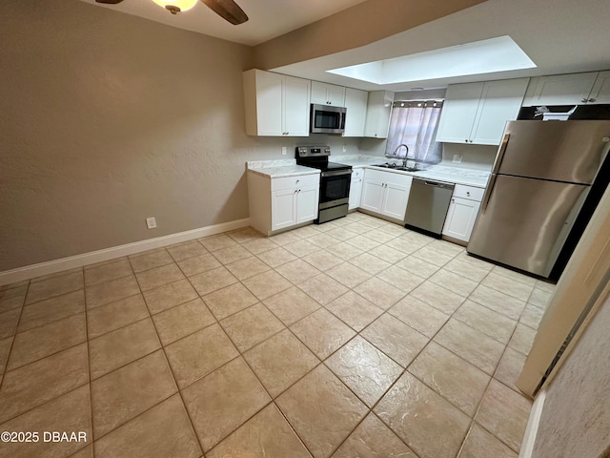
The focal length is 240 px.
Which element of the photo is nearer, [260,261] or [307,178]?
[260,261]

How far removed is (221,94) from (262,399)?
10.7 ft

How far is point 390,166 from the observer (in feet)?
13.9

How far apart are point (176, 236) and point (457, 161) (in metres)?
4.21

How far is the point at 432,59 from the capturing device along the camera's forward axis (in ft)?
10.8

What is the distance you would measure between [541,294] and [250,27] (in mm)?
4026

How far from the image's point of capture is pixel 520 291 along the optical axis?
250 centimetres

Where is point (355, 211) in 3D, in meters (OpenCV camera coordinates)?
(0.95, -0.34, 4.64)

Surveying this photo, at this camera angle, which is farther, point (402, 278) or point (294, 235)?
point (294, 235)

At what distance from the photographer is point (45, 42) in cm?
203

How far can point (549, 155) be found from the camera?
239cm

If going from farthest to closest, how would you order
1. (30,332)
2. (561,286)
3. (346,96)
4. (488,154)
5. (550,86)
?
(346,96) → (488,154) → (550,86) → (30,332) → (561,286)

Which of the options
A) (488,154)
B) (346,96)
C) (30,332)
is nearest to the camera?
(30,332)

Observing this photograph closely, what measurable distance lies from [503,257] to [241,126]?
12.1 ft

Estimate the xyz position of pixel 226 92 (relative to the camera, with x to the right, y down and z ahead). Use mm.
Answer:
(-1001, -1741, 3098)

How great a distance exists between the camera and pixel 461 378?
1589 mm

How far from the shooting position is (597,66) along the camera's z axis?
2.28 meters

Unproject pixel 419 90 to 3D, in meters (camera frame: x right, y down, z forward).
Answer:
(1.86, -2.25, 3.95)

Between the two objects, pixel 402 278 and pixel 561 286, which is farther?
pixel 402 278

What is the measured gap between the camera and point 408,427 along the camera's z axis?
4.28 feet

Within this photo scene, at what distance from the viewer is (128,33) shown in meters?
2.35

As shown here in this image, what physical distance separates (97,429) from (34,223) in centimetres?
215

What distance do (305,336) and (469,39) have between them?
2.51 meters
